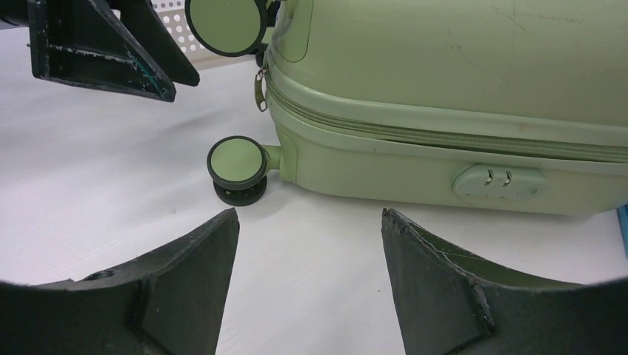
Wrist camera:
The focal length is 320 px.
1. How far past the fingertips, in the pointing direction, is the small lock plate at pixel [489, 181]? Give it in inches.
approximately 3.5 in
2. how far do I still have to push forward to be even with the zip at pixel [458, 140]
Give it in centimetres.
approximately 9.7 cm
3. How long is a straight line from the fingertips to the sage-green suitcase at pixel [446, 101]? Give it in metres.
approximately 0.143 m
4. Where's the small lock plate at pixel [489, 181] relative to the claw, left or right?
right
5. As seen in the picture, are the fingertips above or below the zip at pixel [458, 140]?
below
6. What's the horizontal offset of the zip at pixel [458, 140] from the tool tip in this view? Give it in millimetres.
right: 115 mm
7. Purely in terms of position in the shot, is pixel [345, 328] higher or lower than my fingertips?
lower
